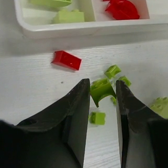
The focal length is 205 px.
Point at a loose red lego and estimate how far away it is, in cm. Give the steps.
Pixel: (66, 59)
Edges: (53, 55), (80, 64)
Span in pixels = √((80 - 53)² + (64 - 55)²) = 28 px
True span ≈ 3.6 cm
Distance from the camera = focal length · true span / span in pixels = 205 · 3.6 / 28 = 26.4 cm
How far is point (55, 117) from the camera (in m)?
0.080
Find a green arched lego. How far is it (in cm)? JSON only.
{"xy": [100, 91], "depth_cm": 14.9}
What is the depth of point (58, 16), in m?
0.239
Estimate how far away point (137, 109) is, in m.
0.090
